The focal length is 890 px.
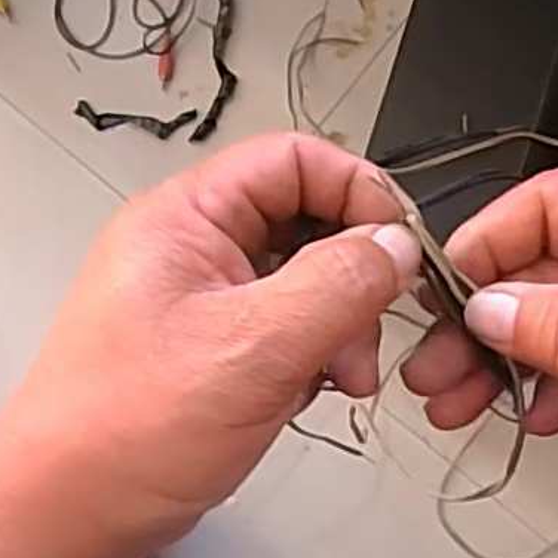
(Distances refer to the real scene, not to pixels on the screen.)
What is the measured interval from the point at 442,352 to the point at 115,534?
0.10 metres

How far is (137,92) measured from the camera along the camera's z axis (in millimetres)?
761

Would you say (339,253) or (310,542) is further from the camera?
(310,542)

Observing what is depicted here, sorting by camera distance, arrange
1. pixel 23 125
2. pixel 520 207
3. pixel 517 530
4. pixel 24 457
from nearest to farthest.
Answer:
pixel 24 457 → pixel 520 207 → pixel 517 530 → pixel 23 125

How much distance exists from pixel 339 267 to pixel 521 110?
0.44 m

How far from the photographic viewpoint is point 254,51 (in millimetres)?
756

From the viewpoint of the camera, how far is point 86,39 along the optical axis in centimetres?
77.3

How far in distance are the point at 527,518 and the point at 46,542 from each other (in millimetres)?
556

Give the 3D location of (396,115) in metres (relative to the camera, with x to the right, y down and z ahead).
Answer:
(0.082, -0.114, 0.620)

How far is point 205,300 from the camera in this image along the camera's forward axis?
21.3 cm

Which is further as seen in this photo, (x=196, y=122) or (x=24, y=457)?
(x=196, y=122)

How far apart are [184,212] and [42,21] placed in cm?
61.5

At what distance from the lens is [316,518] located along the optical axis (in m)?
0.72

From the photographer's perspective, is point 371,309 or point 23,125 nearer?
point 371,309

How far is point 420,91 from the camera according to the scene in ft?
2.04

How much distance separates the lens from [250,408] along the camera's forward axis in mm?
207

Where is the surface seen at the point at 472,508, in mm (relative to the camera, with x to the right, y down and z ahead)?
(152, 180, 704)

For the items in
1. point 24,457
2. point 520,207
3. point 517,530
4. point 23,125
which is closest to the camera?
point 24,457

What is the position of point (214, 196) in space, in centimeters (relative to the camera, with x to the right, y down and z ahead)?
(-1.7, -2.1, 23.0)

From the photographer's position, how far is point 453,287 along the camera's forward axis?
247 mm

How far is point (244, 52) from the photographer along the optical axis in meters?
0.76

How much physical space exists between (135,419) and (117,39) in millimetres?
622

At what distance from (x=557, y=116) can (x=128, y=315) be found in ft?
1.60
